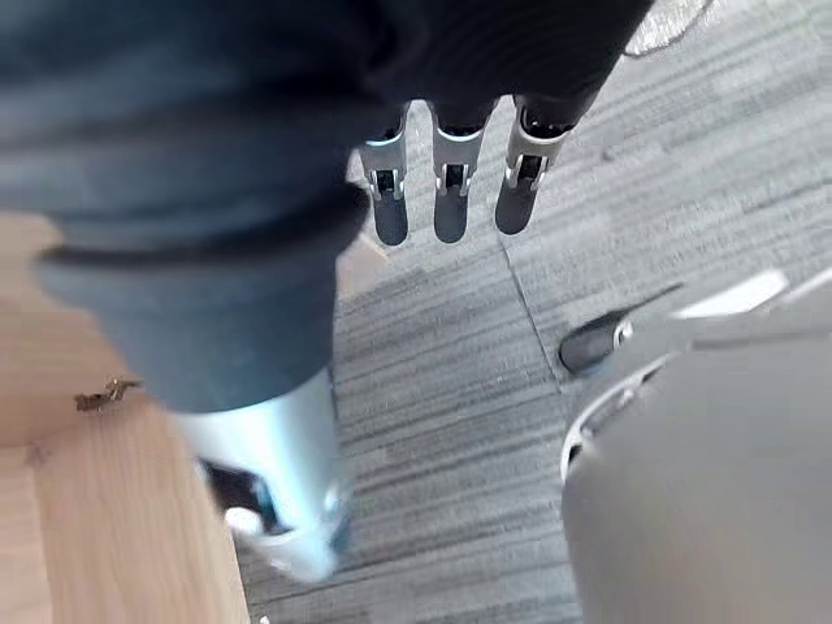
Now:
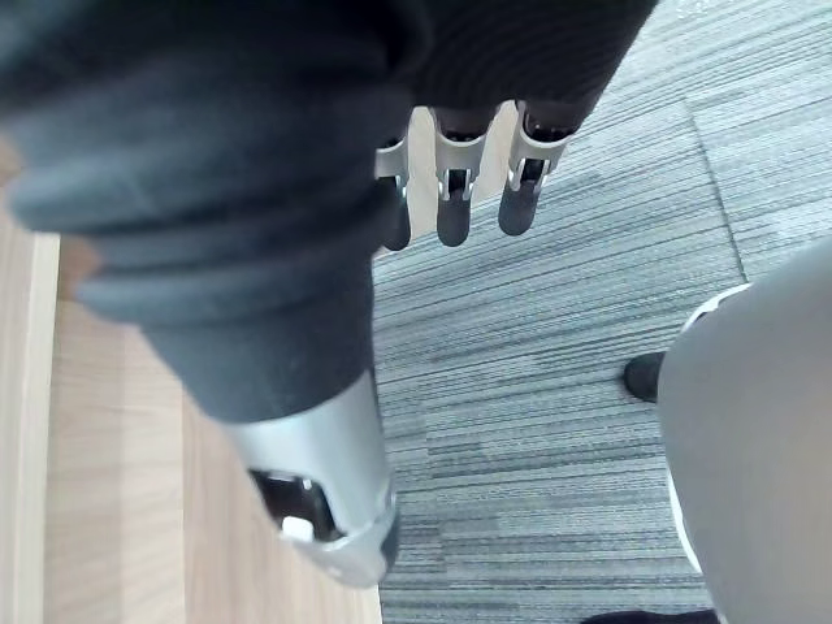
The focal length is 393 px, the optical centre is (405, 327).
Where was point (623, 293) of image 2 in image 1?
[454, 382]
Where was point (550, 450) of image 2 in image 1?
[408, 540]
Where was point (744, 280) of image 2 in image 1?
[546, 366]
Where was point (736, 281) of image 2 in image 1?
[542, 366]
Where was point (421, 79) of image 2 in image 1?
on the gripper
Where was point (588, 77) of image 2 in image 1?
on the gripper
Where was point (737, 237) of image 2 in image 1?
[538, 327]
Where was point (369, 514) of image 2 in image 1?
on the gripper
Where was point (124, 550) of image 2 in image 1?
out of view
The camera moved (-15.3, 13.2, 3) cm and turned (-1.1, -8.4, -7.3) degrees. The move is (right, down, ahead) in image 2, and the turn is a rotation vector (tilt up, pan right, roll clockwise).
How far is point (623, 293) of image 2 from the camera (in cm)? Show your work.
Same point in image 1: (454, 382)
Lens distortion: small
Without the rotation = (454, 382) rotated by (1.1, 8.4, 7.3) degrees = (506, 385)
Parallax in x = 506 - 623 = -117 px
Pixels from centre = 506 - 405 = 101 px
Depth = (focal length · move right - pixels from centre · move ahead) / parallax = (393 · (-15.3) - 101 · 3) / (-117) = (-6012.9 - 303) / (-117) = -6315.9 / (-117) = 54.0 cm
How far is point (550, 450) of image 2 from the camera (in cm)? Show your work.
Same point in image 1: (408, 540)
Lens distortion: small
Without the rotation = (408, 540) rotated by (1.1, 8.4, 7.3) degrees = (439, 534)
Parallax in x = 439 - 550 = -111 px
Pixels from centre = 439 - 405 = 34 px
Depth = (focal length · move right - pixels from centre · move ahead) / parallax = (393 · (-15.3) - 34 · 3) / (-111) = (-6012.9 - 102) / (-111) = -6114.9 / (-111) = 55.1 cm
